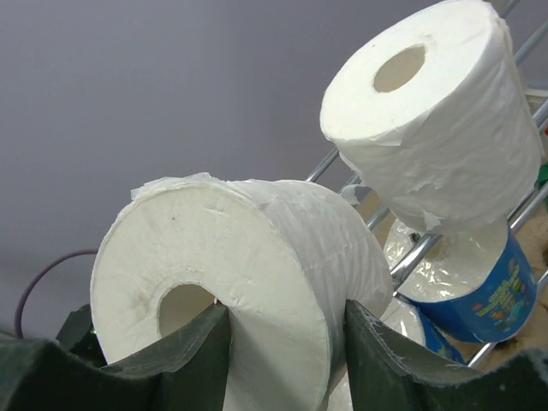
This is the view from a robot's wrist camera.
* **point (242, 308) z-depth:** 133 millimeters.
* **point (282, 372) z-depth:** 132 millimeters.
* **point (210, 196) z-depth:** 136 millimeters.
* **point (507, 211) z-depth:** 225 millimeters.
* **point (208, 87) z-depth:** 676 millimeters.
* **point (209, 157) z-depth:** 724 millimeters.
